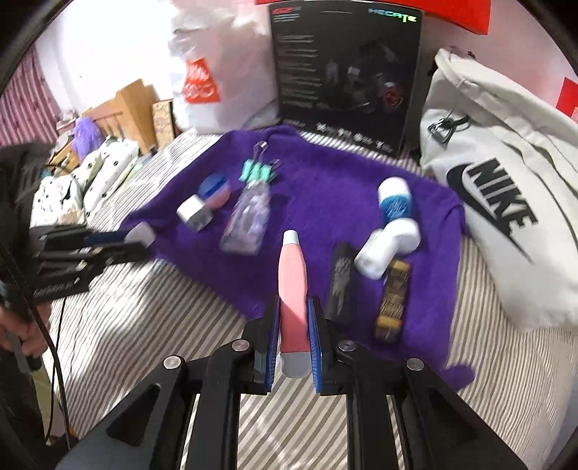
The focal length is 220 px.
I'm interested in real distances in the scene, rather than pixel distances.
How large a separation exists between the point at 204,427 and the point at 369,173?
0.27 meters

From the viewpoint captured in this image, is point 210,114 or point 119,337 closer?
point 119,337

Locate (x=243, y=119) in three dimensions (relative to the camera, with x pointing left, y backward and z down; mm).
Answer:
(87, -333, -217)

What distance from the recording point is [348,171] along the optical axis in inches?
10.05

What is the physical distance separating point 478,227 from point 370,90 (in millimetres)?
216

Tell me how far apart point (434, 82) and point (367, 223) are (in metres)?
0.19

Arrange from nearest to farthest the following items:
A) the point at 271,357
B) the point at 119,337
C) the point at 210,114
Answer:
the point at 271,357 → the point at 119,337 → the point at 210,114

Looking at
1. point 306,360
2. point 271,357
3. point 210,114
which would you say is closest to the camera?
point 271,357

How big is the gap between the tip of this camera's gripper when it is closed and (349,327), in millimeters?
64

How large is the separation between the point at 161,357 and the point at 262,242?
15.7 cm

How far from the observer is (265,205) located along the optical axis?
0.738 ft

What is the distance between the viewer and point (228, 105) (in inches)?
11.58

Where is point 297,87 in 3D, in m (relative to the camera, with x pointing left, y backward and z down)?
(-0.006, -0.277, -0.242)

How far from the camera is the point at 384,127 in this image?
0.865ft

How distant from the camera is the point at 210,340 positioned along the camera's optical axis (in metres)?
0.18

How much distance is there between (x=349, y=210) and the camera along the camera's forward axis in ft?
0.78

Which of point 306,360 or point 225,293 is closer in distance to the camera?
point 306,360

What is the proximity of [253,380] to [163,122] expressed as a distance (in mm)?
854

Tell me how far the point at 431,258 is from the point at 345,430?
0.588ft

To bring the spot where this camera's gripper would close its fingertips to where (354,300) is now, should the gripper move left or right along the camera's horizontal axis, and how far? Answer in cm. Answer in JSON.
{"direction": "right", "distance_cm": 5.0}

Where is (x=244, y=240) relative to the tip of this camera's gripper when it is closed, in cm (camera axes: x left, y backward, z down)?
(4.7, -7.2, -4.1)

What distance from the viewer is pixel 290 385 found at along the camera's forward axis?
152 millimetres

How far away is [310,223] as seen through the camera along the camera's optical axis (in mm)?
231

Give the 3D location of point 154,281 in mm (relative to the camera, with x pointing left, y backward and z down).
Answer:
(157, -213, 40)

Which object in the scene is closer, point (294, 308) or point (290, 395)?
point (294, 308)

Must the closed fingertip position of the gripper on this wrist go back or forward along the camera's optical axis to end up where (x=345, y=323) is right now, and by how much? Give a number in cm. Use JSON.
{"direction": "forward", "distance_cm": 3.5}

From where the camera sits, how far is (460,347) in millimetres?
149
